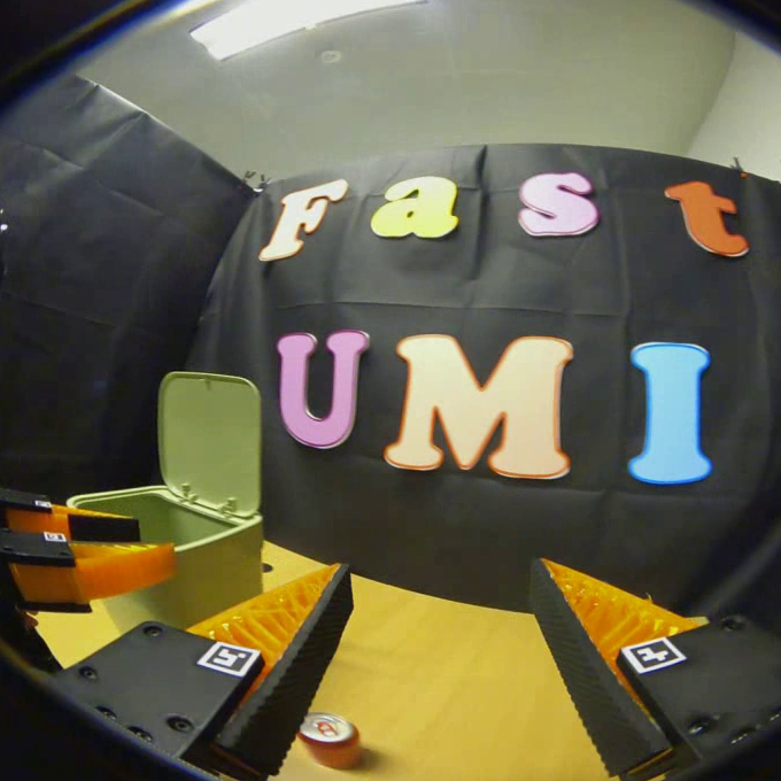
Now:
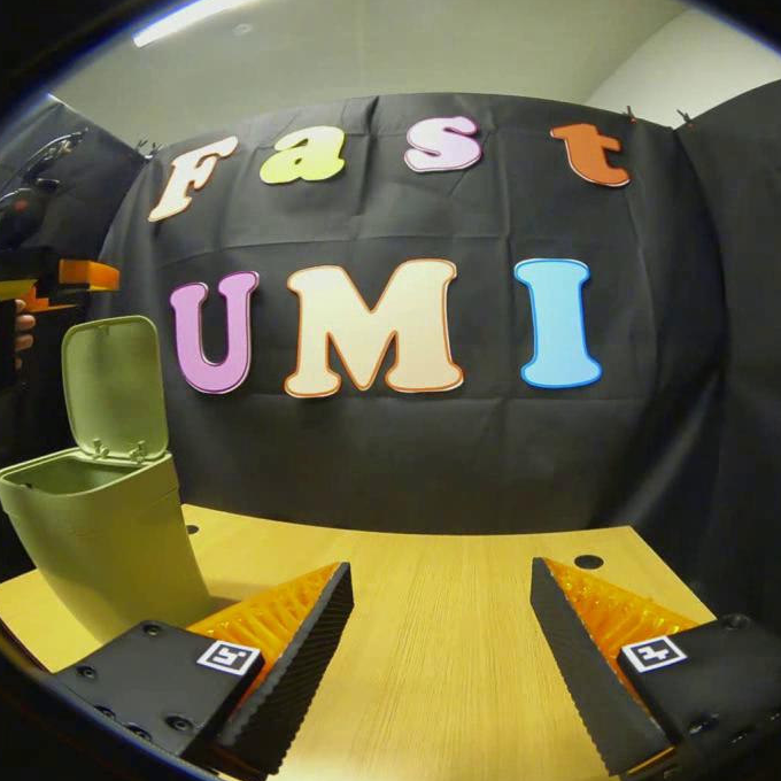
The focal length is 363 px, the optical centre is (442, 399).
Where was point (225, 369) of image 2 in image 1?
[328, 425]
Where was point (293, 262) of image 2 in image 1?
[404, 327]
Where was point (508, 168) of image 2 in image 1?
[625, 235]
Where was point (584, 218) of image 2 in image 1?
[703, 295]
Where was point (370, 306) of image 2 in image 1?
[481, 383]
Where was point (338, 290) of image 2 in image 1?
[449, 362]
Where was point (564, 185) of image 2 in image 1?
[683, 256]
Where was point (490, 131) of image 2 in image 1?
[605, 191]
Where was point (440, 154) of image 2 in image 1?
[555, 216]
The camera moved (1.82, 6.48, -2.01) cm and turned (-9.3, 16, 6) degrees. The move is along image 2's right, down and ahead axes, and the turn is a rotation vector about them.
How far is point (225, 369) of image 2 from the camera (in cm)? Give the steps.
Match in image 1: (328, 425)
Lens distortion: too large to triangulate
Depth by eye ≈ 74.3 cm
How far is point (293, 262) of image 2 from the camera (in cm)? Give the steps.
Match in image 1: (404, 327)
Lens distortion: too large to triangulate
Depth by eye ≈ 73.1 cm
